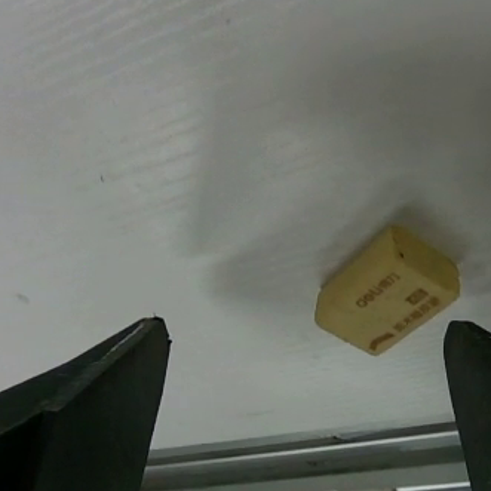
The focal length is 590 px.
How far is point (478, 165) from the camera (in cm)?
12.4
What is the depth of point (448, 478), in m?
0.233
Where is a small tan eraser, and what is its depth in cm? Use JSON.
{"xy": [399, 282], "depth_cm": 13.7}
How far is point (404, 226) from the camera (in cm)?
13.9
